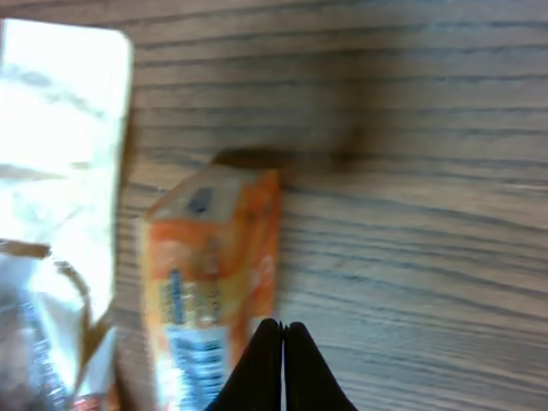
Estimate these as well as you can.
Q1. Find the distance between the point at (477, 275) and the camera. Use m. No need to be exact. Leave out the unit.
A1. 0.12

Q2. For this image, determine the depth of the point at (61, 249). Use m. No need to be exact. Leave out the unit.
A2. 0.14

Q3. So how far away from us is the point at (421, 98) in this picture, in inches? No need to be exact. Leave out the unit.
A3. 4

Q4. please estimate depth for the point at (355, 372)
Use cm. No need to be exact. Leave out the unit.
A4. 15

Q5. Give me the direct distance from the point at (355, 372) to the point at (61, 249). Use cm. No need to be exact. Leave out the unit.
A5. 12

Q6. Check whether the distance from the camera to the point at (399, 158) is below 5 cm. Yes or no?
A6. No

